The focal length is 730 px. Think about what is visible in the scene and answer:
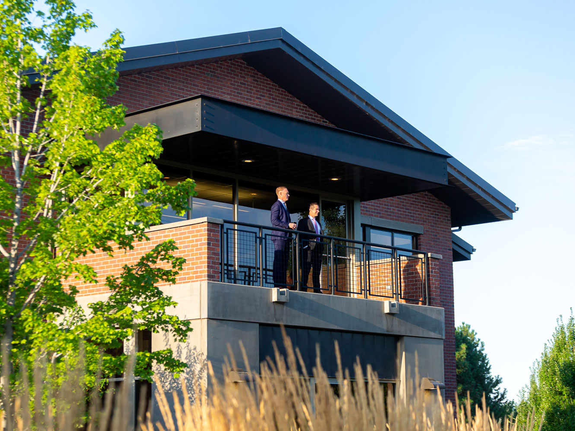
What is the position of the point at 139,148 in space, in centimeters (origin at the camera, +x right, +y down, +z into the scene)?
(-180, -81, 888)

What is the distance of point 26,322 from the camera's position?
8.11 metres

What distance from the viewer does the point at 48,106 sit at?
31.0ft

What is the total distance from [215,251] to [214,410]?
264 inches

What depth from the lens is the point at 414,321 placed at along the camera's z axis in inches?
527

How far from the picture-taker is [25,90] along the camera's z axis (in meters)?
12.2

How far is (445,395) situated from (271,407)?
15077 mm

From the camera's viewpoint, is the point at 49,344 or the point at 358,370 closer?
the point at 358,370

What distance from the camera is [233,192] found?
14040 millimetres

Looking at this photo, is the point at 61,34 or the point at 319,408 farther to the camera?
the point at 61,34

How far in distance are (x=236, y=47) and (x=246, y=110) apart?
3.29 metres

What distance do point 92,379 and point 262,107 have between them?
8.91m

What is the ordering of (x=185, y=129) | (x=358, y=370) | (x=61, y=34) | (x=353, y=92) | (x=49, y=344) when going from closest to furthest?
(x=358, y=370) < (x=49, y=344) < (x=61, y=34) < (x=185, y=129) < (x=353, y=92)

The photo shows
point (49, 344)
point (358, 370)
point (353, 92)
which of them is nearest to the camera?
point (358, 370)

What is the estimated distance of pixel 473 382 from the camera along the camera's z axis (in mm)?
49305

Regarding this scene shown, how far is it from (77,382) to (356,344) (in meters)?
9.68

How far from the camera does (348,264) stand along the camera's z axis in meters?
15.7

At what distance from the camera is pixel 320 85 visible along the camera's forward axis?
15810 mm

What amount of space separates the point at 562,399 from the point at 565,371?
426cm

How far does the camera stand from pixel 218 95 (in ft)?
49.6

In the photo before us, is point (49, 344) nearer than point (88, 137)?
Yes

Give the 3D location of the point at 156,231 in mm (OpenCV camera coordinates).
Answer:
(-2038, 252, 11401)

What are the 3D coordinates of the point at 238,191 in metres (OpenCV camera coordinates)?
(-0.95, -0.46, 14.09)
